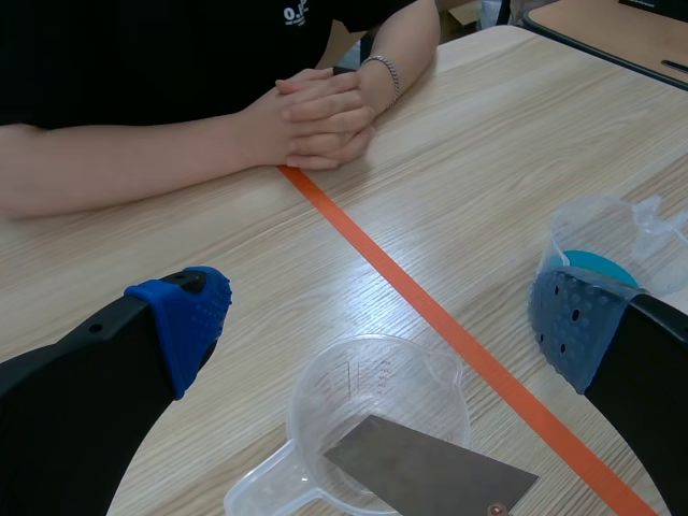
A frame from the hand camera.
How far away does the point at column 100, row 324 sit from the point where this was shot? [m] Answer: approx. 0.078 m
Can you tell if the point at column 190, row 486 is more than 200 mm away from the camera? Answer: yes
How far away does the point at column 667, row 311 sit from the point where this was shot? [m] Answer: approx. 0.077 m
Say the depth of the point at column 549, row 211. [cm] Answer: approx. 43.6 cm
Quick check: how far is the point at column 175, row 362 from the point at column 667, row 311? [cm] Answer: approx. 10.0 cm
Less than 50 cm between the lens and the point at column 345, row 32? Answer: no
